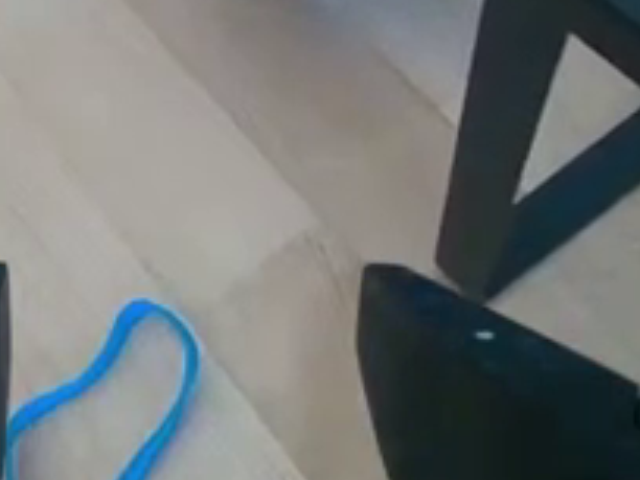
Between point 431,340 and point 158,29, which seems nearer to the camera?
point 431,340

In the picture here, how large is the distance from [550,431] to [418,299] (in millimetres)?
25

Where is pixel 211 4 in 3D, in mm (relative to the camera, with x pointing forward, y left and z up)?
(325, 35, 76)

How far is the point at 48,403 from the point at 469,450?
209 millimetres

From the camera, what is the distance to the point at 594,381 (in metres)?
0.084

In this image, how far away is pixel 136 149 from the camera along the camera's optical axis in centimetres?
30.6

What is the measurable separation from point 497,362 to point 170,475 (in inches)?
7.79

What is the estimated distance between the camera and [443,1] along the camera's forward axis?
1.050ft

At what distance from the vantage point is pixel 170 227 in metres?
0.296

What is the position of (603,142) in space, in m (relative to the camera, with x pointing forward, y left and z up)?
(0.297, -0.075, 0.027)

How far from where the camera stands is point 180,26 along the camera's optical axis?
0.322 m

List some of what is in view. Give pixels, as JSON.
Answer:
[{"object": "blue band", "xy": [108, 421]}]

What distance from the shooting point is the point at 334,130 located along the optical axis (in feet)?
1.002

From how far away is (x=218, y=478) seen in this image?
269 millimetres

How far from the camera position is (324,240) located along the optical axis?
11.49 inches

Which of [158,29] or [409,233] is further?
[158,29]
